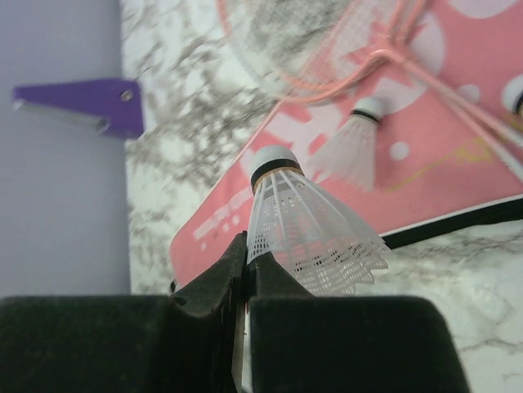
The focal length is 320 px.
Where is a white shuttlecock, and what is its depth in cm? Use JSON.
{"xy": [346, 157], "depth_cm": 27.8}
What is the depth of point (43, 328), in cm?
3.2
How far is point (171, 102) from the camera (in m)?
0.551
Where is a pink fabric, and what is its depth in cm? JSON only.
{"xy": [436, 169], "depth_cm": 25.5}
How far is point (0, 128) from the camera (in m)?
0.581
